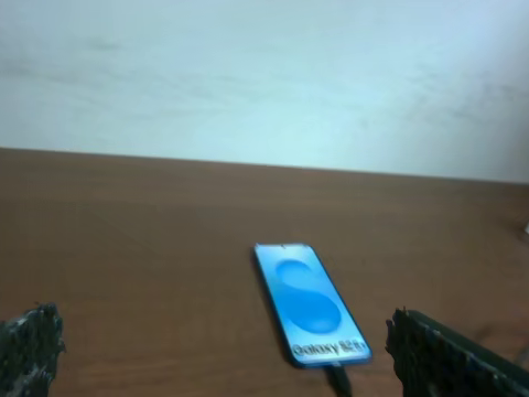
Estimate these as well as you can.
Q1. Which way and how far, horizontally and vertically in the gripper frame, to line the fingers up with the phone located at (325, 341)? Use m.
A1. Go 0.084 m to the right and 0.181 m down.

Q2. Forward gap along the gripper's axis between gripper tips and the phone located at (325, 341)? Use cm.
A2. About 15.9 cm, forward only.

